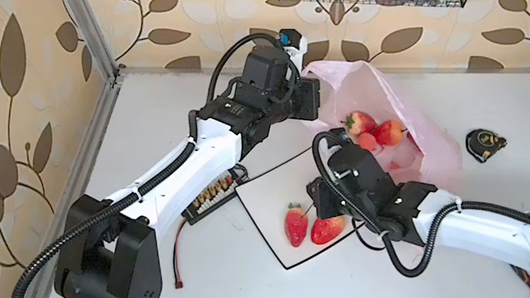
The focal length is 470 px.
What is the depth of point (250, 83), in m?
0.66
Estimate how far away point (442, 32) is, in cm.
117.4
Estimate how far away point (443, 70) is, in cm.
124.2
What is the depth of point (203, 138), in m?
0.58
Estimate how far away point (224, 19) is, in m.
1.15
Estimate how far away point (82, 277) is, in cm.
48.6
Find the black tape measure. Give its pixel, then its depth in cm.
(482, 143), 104.5 cm
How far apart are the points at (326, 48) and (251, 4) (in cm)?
22.6
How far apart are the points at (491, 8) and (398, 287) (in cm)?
67.6
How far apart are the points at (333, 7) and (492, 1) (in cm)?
37.1
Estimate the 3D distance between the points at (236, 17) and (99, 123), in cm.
44.0
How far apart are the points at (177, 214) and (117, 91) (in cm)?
77.9
